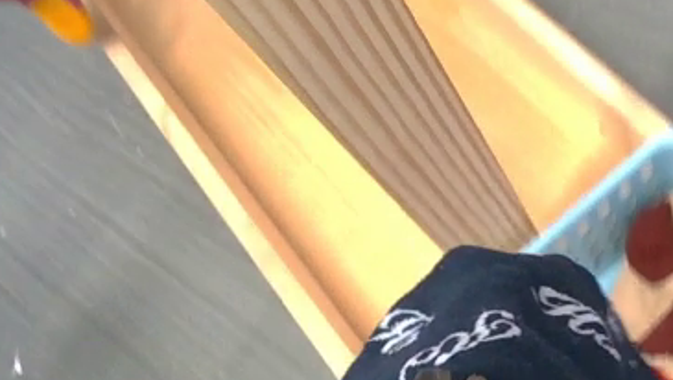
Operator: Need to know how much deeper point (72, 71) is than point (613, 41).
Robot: 0.223 meters
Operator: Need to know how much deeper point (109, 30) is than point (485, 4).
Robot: 0.120 meters
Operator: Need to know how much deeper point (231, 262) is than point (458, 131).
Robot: 0.262 meters
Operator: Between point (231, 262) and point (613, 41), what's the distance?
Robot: 0.306 meters
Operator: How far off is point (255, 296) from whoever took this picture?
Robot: 0.568 meters
